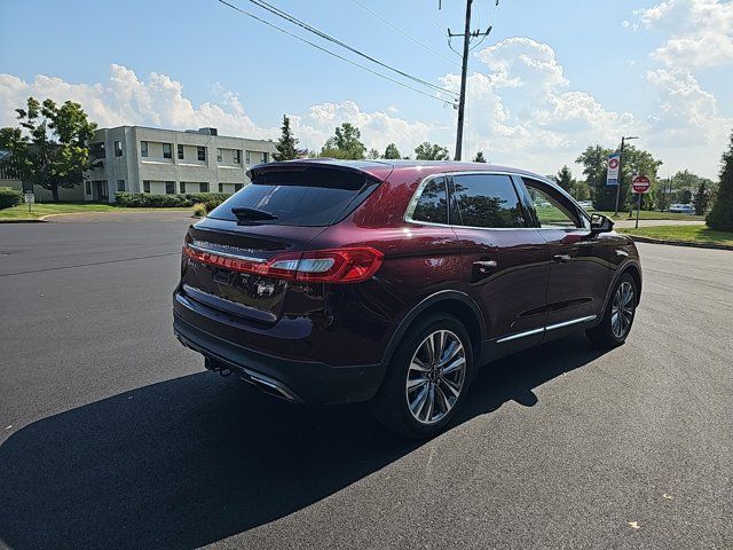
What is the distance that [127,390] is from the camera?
4.14 m

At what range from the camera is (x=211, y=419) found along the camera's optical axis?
3639 millimetres

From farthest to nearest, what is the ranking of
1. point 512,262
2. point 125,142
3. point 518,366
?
point 125,142 → point 518,366 → point 512,262

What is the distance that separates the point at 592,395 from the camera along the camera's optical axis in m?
4.17

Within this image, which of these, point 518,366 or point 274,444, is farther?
point 518,366

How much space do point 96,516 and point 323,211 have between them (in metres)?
2.05

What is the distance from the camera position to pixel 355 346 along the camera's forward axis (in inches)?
116

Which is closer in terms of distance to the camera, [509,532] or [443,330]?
[509,532]

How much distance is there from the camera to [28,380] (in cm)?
429

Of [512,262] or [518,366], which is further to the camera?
[518,366]

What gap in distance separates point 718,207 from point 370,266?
29.3 meters

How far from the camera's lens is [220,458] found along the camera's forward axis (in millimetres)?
3119

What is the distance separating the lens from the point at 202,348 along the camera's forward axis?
3391mm

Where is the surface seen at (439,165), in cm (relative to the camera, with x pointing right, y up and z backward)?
(56, 84, -385)

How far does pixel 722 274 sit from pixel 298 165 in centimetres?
1145

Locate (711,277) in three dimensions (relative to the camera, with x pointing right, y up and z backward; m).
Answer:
(7.33, -0.06, -10.66)

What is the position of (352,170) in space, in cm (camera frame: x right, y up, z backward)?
(-10, 70, -335)

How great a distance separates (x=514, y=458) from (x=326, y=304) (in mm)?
1578

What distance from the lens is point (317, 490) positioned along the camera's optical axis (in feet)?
9.29

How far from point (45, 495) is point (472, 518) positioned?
2.30 m

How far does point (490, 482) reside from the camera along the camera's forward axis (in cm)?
293

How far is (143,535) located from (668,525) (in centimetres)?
262

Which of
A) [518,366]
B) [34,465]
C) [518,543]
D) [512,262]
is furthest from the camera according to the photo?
[518,366]
